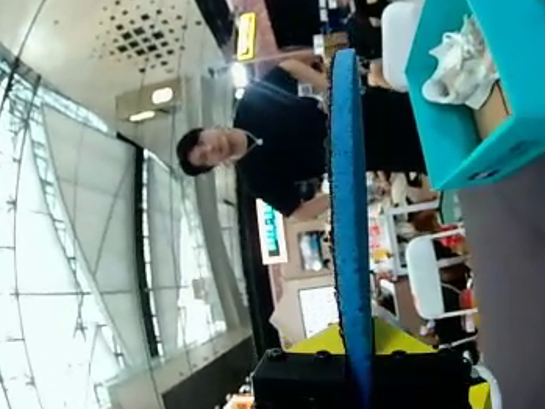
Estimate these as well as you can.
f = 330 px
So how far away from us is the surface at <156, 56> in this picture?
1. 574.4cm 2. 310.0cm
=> 1
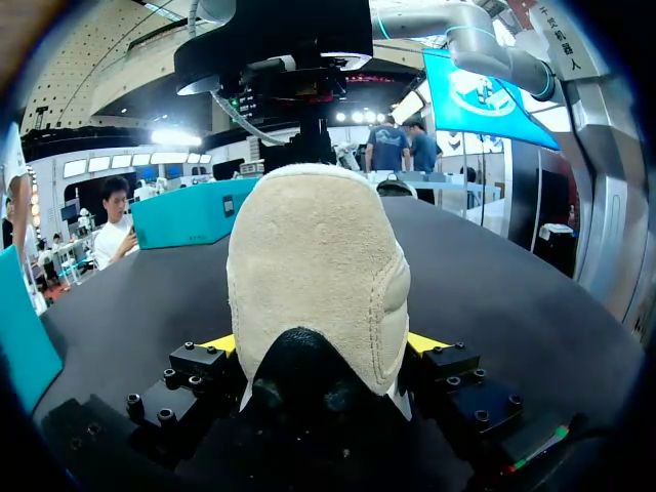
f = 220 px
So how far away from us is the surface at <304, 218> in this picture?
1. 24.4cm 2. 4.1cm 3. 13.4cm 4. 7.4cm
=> 4
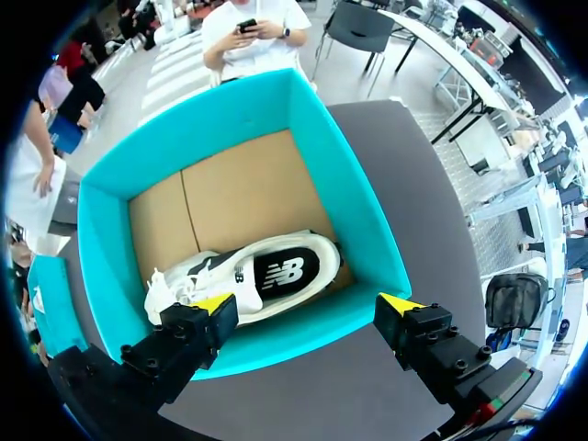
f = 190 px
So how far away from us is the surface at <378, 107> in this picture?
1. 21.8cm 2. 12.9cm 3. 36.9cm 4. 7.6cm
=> 3
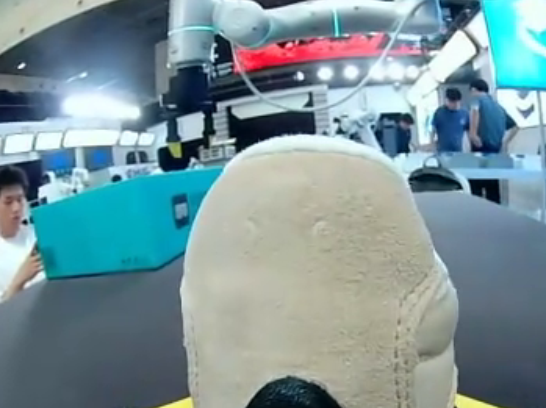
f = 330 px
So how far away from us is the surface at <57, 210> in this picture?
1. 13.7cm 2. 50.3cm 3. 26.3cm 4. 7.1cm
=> 2
